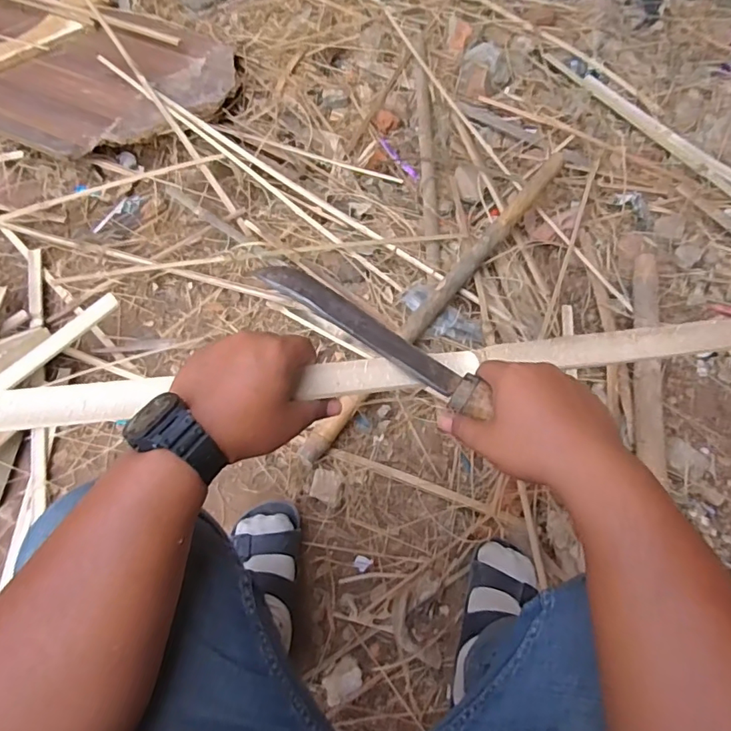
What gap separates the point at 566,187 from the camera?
1083mm

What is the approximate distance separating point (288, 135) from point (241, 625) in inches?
38.80

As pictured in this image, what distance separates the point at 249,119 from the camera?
108.7cm

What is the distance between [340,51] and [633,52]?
675 mm

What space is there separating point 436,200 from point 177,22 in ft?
2.45

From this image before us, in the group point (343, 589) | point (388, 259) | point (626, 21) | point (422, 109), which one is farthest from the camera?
point (626, 21)

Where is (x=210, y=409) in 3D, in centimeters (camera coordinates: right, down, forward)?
(-10.4, 3.0, 33.5)

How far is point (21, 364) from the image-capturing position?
78.1 centimetres

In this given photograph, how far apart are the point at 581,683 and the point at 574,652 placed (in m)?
0.02

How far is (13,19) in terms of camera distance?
114.1cm

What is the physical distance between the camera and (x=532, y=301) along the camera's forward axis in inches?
38.00

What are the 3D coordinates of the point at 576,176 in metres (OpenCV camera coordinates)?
(0.431, -0.387, 1.081)

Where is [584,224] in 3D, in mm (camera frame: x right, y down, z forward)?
(434, -280, 1048)

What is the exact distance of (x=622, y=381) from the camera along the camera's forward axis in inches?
34.26

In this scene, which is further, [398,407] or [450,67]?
[450,67]

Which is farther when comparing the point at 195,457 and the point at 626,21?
the point at 626,21

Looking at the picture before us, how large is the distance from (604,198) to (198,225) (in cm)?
82.4

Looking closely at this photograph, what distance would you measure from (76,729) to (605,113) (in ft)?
4.36

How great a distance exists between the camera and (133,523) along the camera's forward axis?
299mm

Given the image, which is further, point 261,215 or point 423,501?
point 261,215

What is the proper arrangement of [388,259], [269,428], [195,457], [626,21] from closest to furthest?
[195,457] < [269,428] < [388,259] < [626,21]

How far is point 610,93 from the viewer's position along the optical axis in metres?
1.16

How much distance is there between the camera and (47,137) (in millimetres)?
1012
